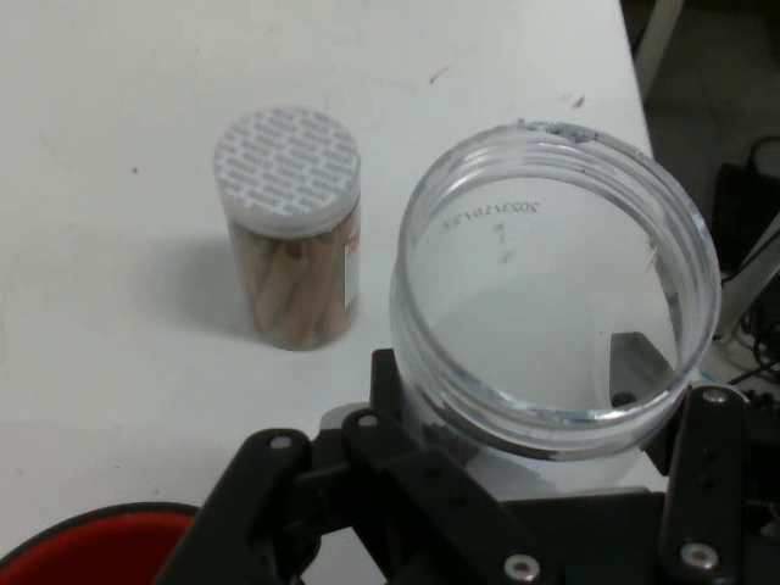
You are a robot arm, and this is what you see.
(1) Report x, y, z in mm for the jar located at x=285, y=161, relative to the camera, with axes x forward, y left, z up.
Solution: 322, 46, 57
